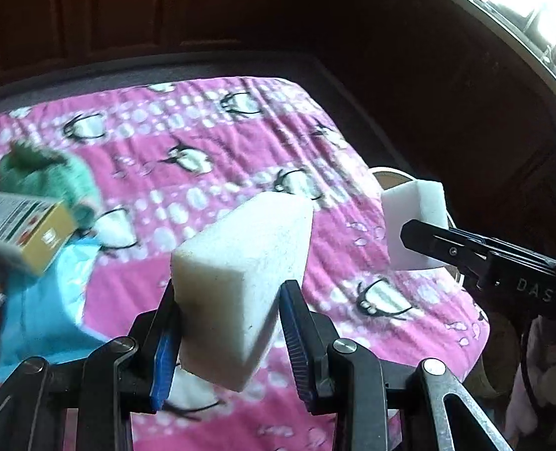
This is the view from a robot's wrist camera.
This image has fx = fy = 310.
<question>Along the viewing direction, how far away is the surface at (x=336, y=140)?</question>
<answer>0.38 m</answer>
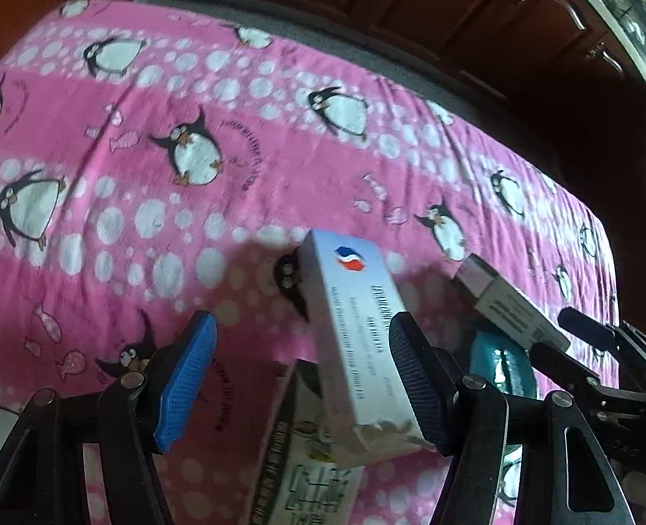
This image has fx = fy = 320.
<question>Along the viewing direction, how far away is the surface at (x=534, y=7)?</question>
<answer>0.67 m</answer>
